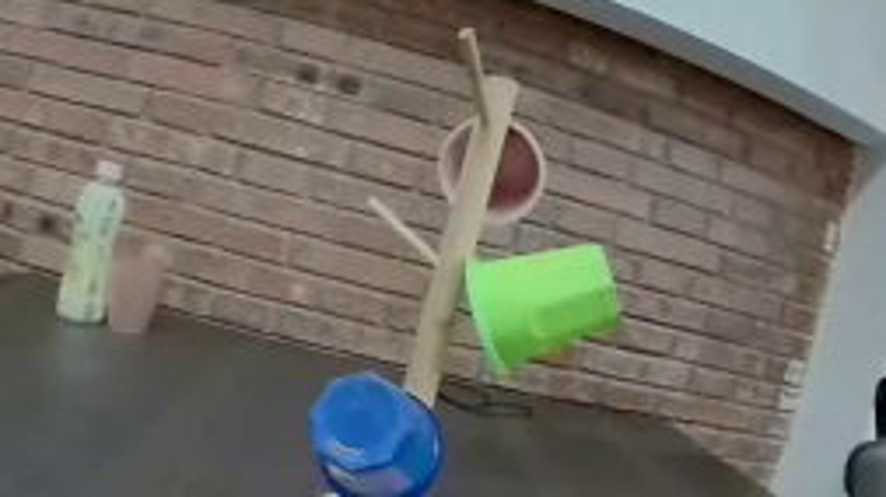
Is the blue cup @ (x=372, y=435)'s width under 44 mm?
no

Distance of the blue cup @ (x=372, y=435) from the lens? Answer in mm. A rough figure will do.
about 242 mm

